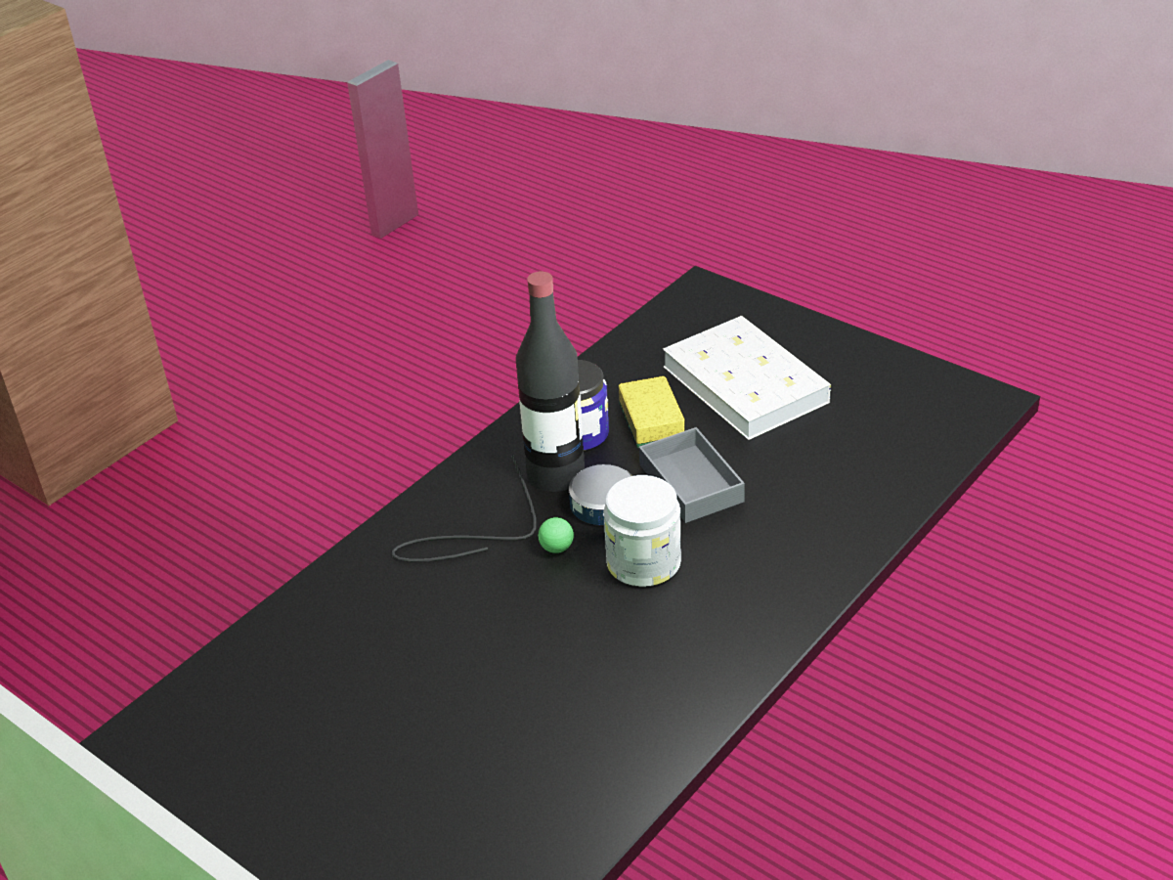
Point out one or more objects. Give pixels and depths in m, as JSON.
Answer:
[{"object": "jar", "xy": [642, 531], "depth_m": 1.816}]

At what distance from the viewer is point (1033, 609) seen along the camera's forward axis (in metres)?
3.078

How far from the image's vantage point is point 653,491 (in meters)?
1.845

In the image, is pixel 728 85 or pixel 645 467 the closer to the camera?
pixel 645 467

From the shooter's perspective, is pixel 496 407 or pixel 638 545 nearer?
pixel 638 545

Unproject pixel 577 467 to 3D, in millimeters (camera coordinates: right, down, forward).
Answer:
(-12, 36, 2009)

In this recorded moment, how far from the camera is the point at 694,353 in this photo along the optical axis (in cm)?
217.9

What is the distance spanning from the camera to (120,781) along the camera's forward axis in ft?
4.354

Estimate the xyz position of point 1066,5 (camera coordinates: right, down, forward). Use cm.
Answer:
(124.3, -112.4, 406.6)

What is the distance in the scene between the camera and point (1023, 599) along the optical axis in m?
3.100

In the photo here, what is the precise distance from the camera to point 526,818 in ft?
5.316

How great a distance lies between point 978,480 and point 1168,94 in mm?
1411

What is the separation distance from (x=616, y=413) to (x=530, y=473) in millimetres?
181

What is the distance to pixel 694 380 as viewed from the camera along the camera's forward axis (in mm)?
2150

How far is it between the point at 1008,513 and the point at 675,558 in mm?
1626

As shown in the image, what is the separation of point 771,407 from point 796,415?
0.049m

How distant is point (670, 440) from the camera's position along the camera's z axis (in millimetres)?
2043

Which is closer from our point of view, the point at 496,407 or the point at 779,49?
the point at 496,407
